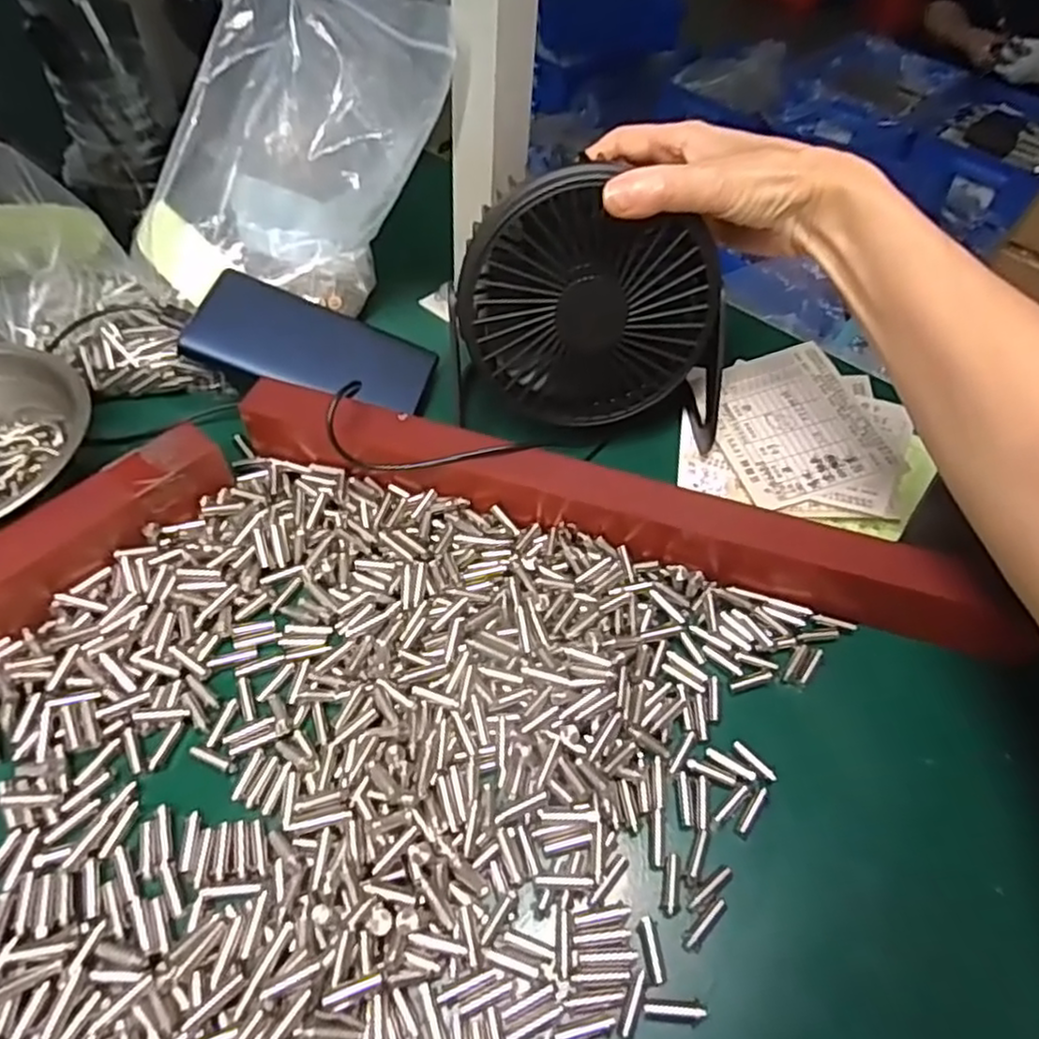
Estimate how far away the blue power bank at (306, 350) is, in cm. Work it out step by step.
Opposite edges: (196, 309), (427, 386)
Real size: about 13.9 cm
Size in the image = sqrt((427 - 196)^2 + (386 - 309)^2) = 243 px
Focal length: about 710 px
Distance = focal length * real size / size in the image = 710 * 13.9 / 243 = 40.6 cm
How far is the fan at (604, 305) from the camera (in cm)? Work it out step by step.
Opposite edges: (585, 156), (585, 428)
Real size: about 13.9 cm
Size in the image = 428 - 156 = 272 px
Distance = focal length * real size / size in the image = 710 * 13.9 / 272 = 36.3 cm
